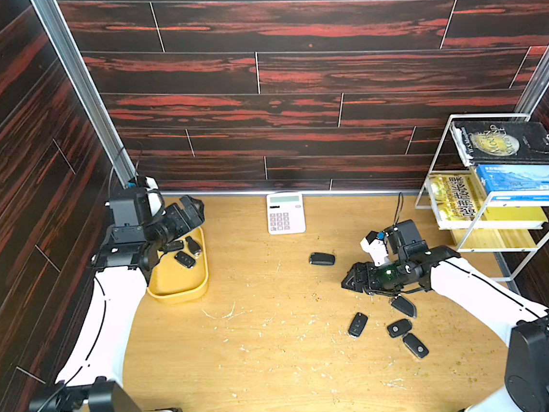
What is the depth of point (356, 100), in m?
0.975
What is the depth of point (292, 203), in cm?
117.7
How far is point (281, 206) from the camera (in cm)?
117.7
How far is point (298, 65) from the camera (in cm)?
89.4
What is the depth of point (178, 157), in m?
1.147
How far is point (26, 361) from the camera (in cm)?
74.6
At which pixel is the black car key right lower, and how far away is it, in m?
(421, 351), 0.877 m
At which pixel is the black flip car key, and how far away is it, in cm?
(181, 258), 104.4 cm
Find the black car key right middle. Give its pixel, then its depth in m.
(396, 329), 0.911 m
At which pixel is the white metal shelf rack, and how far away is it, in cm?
(497, 184), 76.6 cm
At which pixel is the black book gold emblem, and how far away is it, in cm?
(479, 142), 85.4 cm
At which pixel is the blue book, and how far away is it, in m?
(502, 182), 0.770 m
